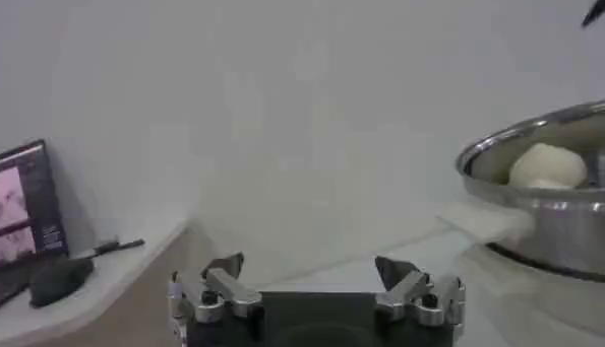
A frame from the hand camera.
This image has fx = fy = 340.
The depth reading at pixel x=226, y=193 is 702 millimetres.
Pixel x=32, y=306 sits 462 millimetres from the camera.
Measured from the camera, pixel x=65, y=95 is 673 millimetres away.
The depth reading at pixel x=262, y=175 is 690 millimetres.
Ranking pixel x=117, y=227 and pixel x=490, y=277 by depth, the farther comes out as pixel x=117, y=227.
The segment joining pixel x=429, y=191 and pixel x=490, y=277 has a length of 365 millimetres.
